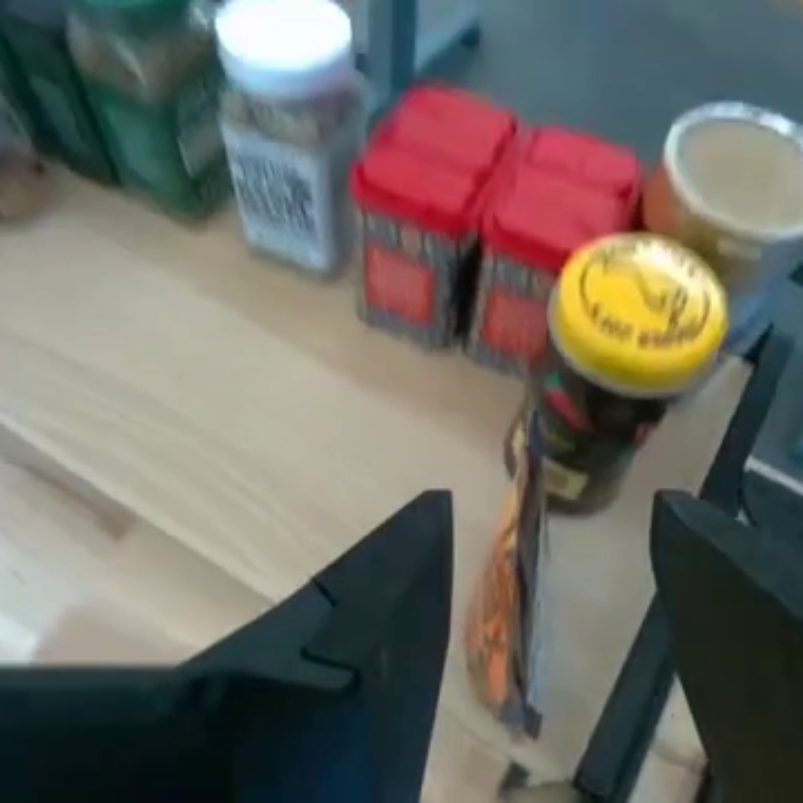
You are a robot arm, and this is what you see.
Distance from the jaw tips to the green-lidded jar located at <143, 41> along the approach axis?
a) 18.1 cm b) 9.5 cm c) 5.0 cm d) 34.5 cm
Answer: a)
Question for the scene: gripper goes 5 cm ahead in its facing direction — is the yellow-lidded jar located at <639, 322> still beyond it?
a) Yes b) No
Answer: a)
